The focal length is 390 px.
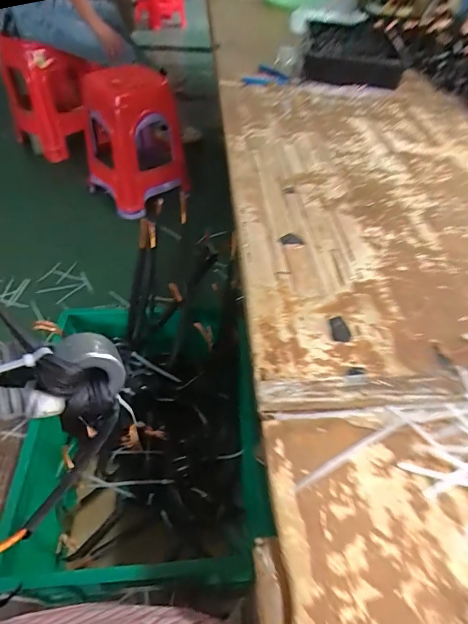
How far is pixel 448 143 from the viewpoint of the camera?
77.0cm

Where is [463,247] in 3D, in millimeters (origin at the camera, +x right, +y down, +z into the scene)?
(312, -88, 536)

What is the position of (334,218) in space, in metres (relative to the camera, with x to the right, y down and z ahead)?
(0.145, -0.135, 0.568)

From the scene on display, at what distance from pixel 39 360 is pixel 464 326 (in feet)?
1.40

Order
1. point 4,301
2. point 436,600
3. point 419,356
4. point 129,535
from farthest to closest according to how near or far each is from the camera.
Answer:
1. point 4,301
2. point 129,535
3. point 419,356
4. point 436,600

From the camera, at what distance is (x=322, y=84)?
3.128 ft

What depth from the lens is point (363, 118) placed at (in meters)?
0.84

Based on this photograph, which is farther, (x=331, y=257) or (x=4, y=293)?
(x=4, y=293)

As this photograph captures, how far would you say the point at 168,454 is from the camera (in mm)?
820

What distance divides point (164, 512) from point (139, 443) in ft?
0.46

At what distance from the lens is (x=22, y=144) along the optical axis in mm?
2179

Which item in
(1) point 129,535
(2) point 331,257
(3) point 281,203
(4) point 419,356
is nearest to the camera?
(4) point 419,356

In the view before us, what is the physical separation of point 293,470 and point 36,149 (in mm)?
2245

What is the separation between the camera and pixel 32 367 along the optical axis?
321 mm

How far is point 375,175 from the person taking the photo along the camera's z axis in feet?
2.16

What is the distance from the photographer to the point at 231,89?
2.938ft

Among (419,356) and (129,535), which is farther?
(129,535)

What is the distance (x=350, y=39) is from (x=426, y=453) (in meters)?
1.21

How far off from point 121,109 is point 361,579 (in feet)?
5.38

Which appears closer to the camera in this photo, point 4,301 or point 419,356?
point 419,356

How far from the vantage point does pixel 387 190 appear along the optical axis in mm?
622

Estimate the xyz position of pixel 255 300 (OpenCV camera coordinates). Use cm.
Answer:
(2.4, -1.3, 43.9)

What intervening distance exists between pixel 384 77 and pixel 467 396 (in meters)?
0.88
